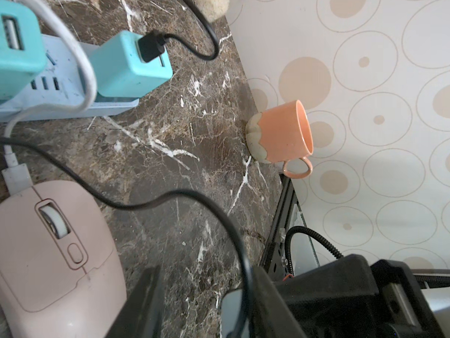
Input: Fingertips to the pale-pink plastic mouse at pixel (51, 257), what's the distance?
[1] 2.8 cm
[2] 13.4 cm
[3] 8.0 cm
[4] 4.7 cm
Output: [3]
